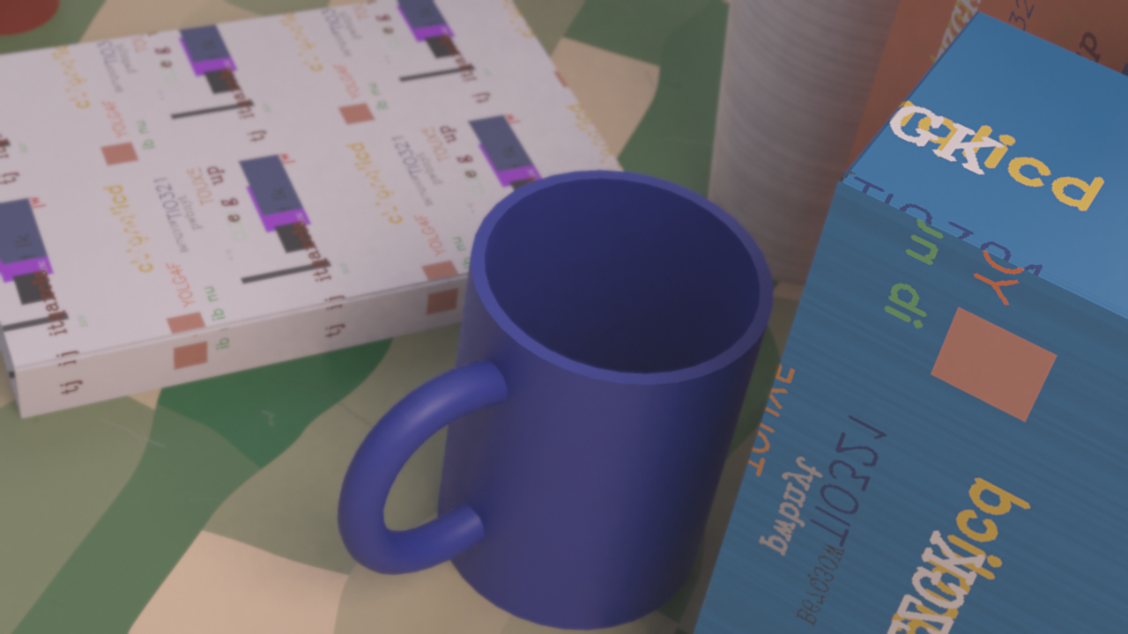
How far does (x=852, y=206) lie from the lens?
0.288m

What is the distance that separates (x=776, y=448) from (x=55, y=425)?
20.1 cm

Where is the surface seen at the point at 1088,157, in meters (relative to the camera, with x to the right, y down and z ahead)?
(0.088, -0.027, 0.298)

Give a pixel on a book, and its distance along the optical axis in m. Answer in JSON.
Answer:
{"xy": [261, 187], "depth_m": 0.487}

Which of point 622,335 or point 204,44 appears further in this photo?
point 204,44

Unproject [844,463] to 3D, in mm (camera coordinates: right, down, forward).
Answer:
(51, 27, 323)

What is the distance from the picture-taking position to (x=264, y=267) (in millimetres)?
466

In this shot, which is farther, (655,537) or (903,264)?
(655,537)

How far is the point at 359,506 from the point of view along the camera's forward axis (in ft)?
1.212

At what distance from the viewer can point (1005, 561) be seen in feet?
1.035

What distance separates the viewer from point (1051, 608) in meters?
0.316

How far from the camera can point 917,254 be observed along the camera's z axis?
0.940 feet

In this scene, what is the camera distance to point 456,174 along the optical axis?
1.646ft

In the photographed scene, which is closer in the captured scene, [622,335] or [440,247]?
[622,335]

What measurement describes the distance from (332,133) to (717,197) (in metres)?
0.112

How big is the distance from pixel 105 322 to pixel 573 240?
12.2 cm

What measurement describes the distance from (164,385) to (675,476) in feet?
0.477

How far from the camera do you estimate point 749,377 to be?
1.266 feet
